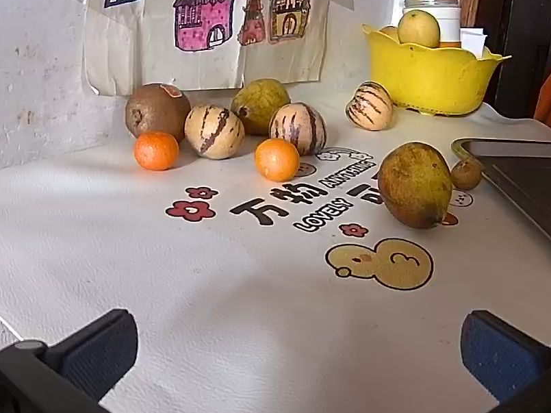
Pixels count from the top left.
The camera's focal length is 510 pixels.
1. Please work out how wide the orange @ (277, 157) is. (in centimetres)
3.4 centimetres.
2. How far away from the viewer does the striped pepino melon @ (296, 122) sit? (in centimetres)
44.0 centimetres.
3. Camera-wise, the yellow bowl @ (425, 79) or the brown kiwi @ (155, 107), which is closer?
The brown kiwi.
